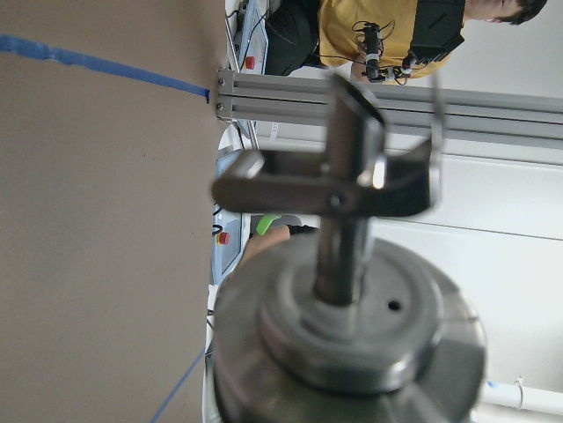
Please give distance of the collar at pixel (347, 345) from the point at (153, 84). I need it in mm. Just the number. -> 345
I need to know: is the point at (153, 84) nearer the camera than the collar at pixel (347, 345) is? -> No
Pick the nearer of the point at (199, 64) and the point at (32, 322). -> point at (32, 322)
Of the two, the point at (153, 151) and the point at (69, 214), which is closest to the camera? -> point at (69, 214)
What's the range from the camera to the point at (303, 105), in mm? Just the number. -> 543
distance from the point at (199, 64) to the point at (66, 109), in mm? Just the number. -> 249
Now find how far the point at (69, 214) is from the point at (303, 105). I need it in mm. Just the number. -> 339
